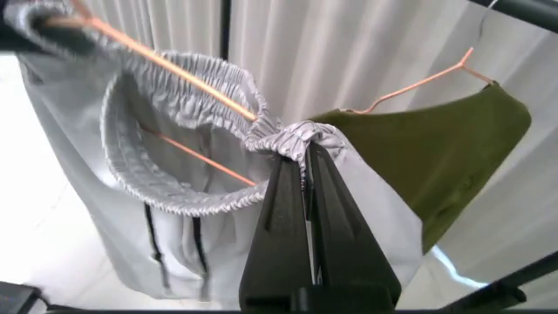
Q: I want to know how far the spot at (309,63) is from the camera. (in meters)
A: That's 1.254 m.
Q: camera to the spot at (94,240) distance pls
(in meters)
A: That's 1.133 m.
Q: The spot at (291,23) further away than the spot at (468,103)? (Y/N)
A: Y
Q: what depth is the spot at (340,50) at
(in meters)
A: The depth is 1.118 m.
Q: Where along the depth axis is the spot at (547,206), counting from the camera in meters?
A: The spot at (547,206) sits about 0.912 m away.
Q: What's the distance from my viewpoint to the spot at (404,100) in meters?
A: That's 1.041 m.
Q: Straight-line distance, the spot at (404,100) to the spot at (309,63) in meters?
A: 0.447 m or so.
